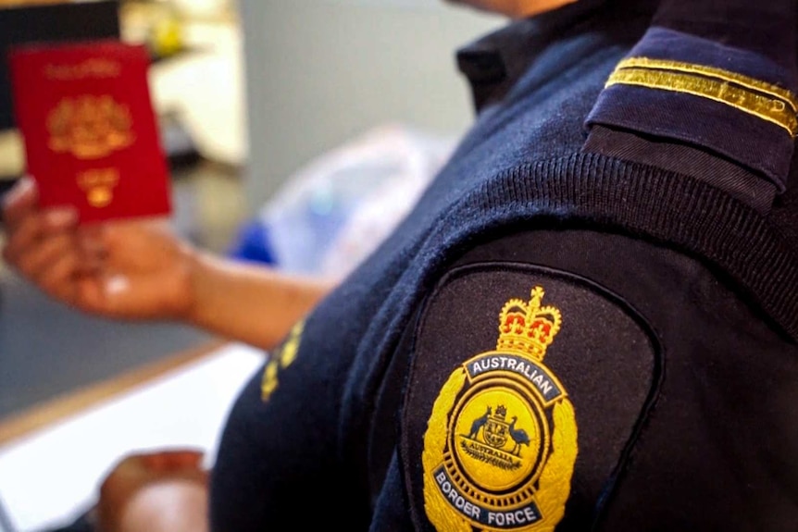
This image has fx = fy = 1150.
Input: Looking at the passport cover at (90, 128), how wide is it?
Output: 9 centimeters
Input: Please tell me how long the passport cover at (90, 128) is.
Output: 12 centimeters
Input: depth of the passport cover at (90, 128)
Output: 73 centimeters
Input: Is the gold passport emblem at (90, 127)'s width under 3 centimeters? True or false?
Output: False
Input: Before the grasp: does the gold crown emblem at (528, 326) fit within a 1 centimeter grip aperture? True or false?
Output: False
